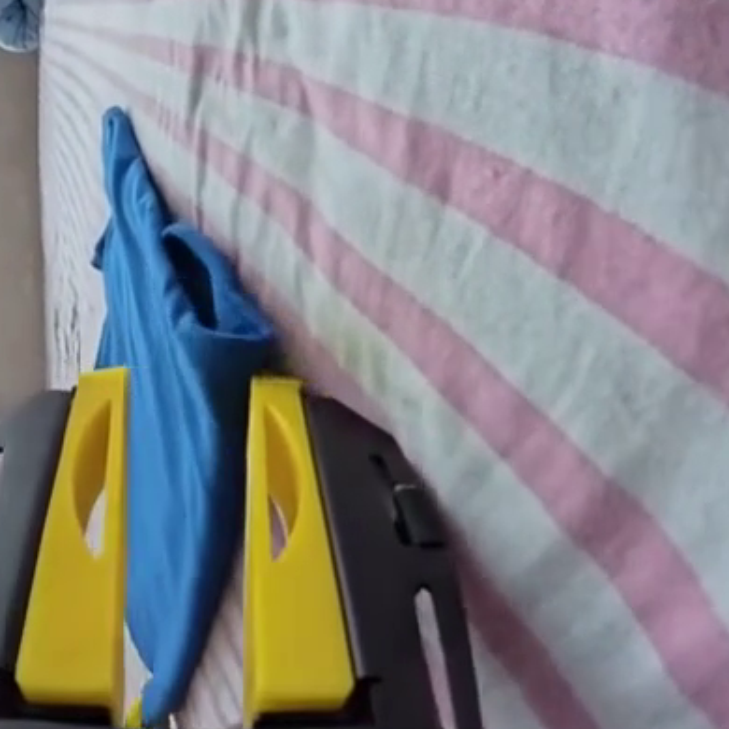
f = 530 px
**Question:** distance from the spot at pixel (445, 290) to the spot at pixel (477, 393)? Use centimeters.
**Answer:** 3.3 centimeters.

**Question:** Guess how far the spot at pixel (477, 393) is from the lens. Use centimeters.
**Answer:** 16.6 centimeters.

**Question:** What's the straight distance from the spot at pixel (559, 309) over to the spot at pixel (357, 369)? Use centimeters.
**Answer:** 10.0 centimeters.

